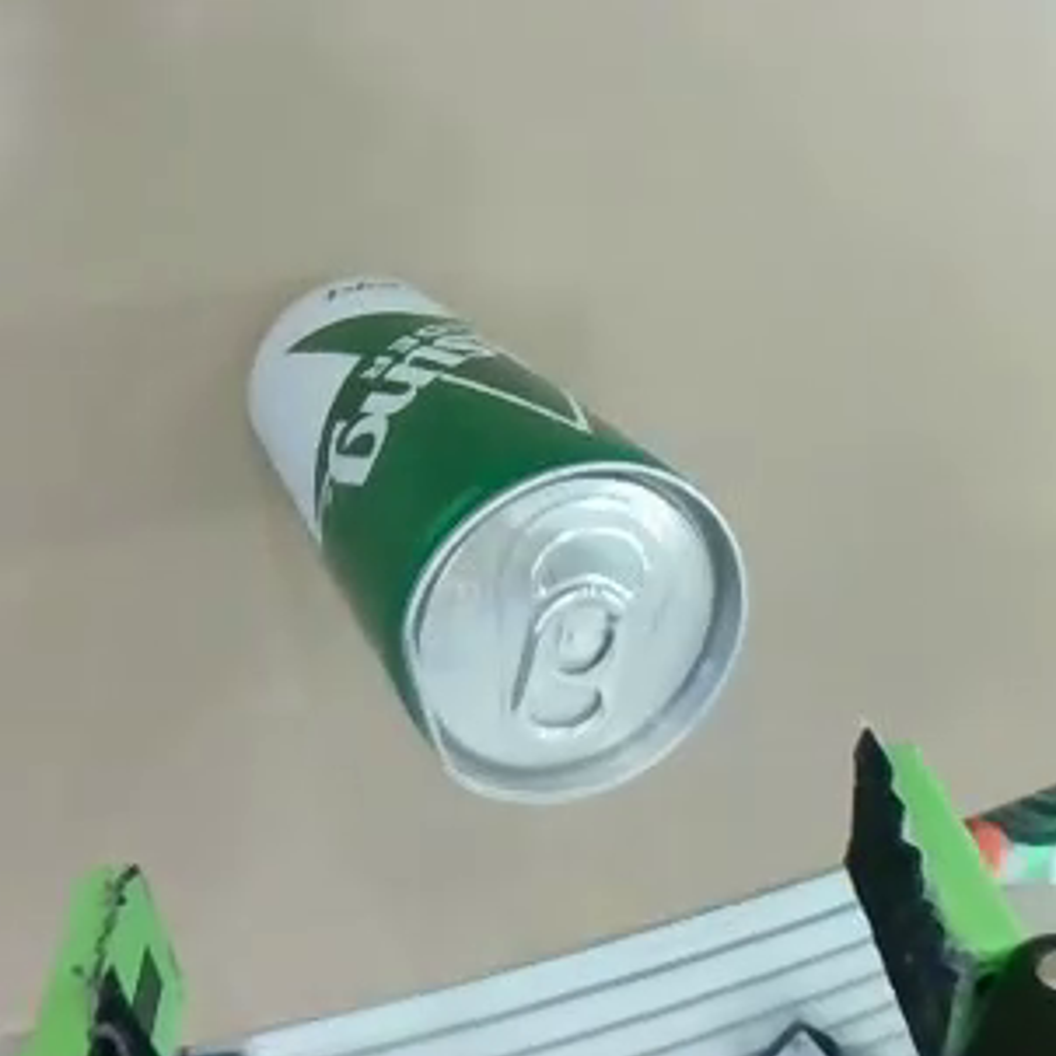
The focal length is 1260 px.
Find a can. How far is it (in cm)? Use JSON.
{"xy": [491, 540], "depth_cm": 15.9}
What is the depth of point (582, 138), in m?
0.280
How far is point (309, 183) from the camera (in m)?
0.266
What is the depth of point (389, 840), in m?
0.336
